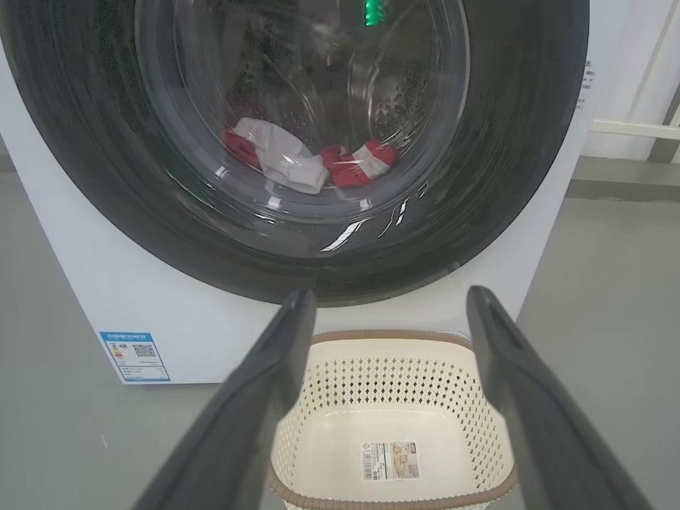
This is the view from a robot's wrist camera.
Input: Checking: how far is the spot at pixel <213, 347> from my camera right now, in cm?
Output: Approximately 58.5 cm.
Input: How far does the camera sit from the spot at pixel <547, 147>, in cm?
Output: Approximately 34.6 cm.
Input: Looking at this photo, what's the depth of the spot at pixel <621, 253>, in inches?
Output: Approximately 39.7 in.
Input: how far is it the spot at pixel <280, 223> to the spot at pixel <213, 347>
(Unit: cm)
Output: Approximately 24.4 cm.
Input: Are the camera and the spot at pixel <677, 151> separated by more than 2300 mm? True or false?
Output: False.
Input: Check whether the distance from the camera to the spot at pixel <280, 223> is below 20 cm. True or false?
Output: False.
